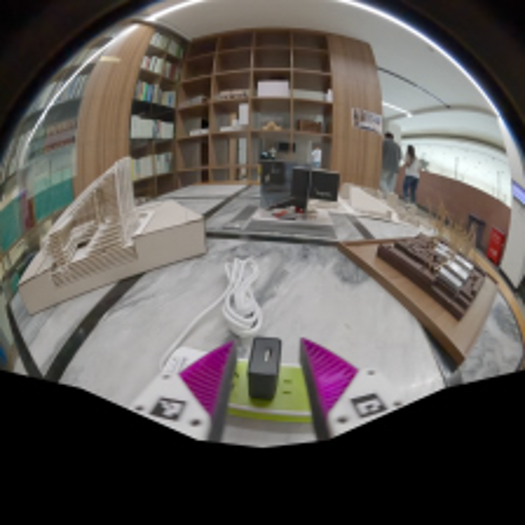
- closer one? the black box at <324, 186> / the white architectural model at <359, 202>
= black box
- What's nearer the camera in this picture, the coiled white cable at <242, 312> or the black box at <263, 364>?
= black box
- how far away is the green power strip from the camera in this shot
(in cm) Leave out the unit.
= 16
